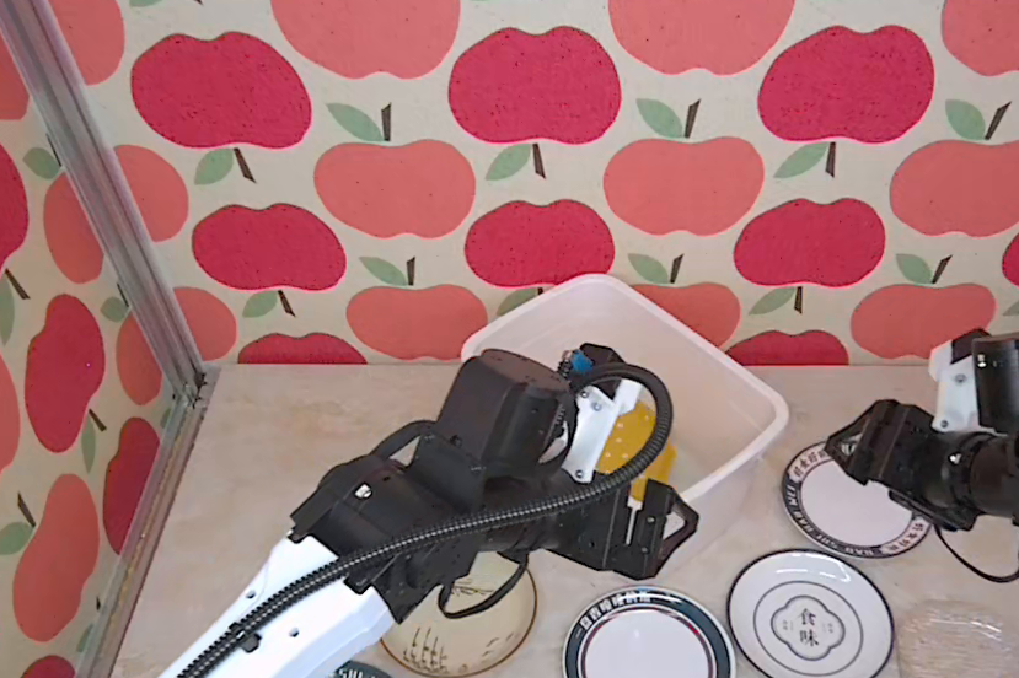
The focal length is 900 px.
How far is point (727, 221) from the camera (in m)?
1.088
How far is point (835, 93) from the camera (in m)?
0.985
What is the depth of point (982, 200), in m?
1.074
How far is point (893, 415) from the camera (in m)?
0.691
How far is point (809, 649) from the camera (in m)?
0.970
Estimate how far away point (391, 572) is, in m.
0.465
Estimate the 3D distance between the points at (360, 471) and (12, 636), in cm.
62.7
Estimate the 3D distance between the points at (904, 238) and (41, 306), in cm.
99.5
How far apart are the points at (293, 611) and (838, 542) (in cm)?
75.0
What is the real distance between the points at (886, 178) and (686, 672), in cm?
61.6
